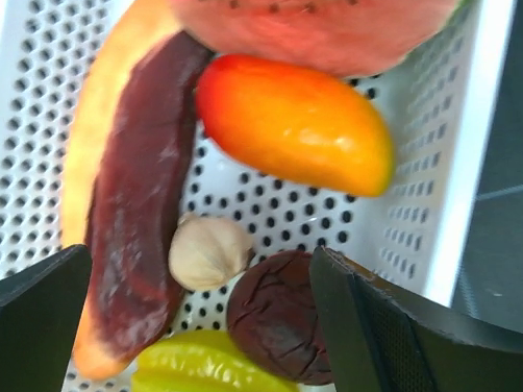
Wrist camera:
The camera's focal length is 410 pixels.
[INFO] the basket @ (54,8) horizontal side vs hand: left
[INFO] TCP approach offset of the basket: 6.7 inches
